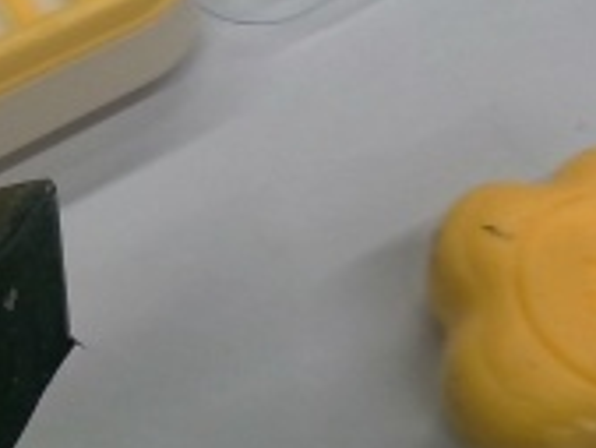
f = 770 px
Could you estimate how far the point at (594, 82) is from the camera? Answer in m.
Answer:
About 0.333 m
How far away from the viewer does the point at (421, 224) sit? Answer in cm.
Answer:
About 29.3 cm
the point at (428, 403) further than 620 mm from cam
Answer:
Nope
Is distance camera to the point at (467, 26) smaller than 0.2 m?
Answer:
Nope
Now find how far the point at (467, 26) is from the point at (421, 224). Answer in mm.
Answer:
About 110 mm
